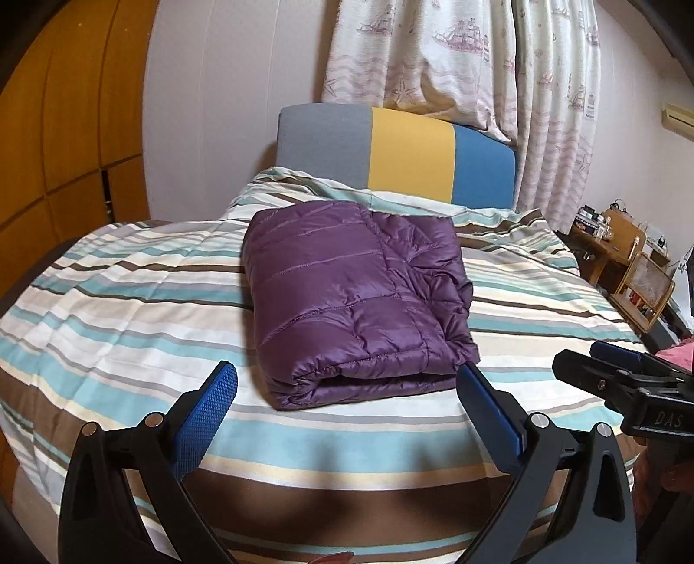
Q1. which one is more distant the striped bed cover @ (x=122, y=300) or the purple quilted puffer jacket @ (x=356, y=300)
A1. striped bed cover

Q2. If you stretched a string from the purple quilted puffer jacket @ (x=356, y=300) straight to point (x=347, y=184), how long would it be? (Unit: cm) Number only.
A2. 88.3

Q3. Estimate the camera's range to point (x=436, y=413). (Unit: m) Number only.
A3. 0.239

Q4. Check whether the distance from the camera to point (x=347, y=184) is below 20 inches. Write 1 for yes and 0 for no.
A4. 0

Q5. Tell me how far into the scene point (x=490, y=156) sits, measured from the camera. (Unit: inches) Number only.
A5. 40.3

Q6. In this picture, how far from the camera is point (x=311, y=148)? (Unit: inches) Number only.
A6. 37.7

